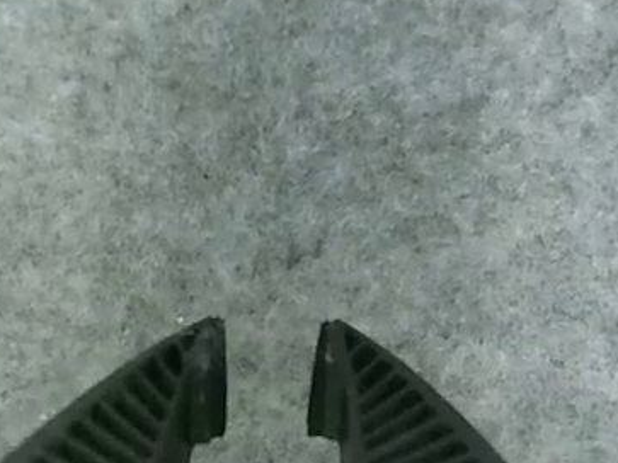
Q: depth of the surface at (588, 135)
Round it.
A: approx. 15 cm
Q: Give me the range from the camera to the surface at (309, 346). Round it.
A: approx. 15 cm
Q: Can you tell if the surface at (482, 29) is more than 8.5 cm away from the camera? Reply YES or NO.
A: YES
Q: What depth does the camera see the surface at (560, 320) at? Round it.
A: approx. 15 cm
